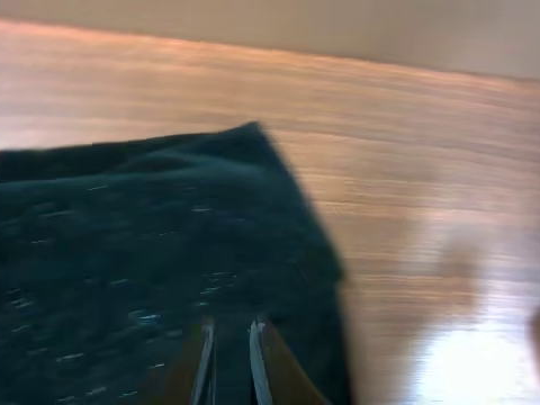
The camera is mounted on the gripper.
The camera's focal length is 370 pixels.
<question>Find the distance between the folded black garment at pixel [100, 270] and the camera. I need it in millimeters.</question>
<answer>About 269 mm from the camera.</answer>
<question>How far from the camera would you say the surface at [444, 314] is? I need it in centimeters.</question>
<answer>Maybe 33 cm.</answer>
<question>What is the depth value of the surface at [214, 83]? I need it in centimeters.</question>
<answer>Maybe 35 cm.</answer>
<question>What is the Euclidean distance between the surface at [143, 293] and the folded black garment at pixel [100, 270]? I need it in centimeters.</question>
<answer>It comes to 4 cm.</answer>
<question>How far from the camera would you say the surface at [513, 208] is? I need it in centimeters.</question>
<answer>Looks like 38 cm.</answer>
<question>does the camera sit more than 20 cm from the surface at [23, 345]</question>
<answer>Yes.</answer>
